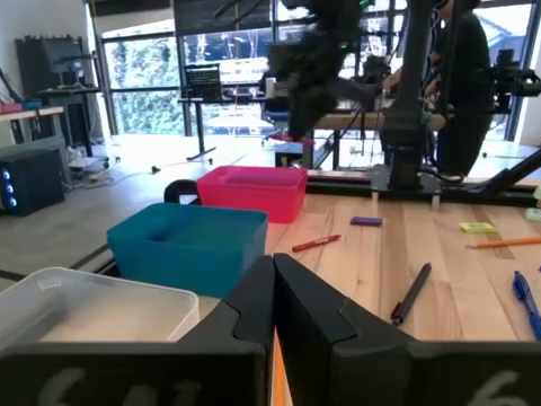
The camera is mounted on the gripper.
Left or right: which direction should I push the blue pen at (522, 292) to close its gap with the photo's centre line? left
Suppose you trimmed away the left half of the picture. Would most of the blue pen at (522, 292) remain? yes
